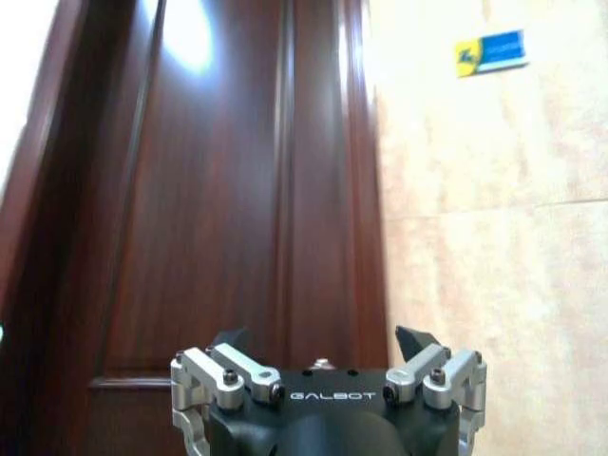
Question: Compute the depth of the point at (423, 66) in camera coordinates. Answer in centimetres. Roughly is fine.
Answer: ~59 cm

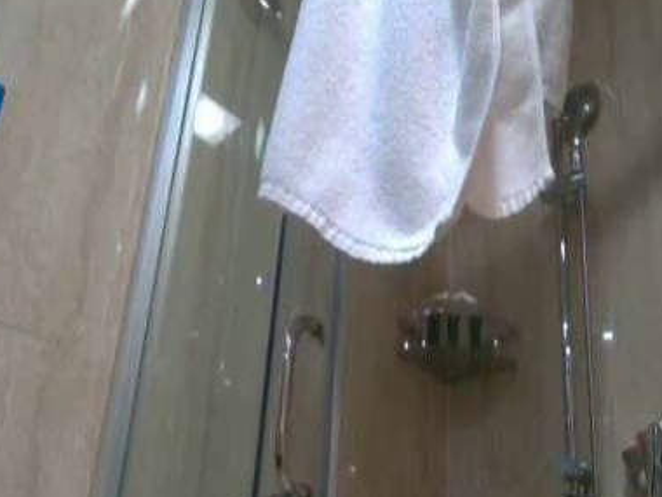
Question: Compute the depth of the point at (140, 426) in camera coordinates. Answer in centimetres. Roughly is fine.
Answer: ~91 cm

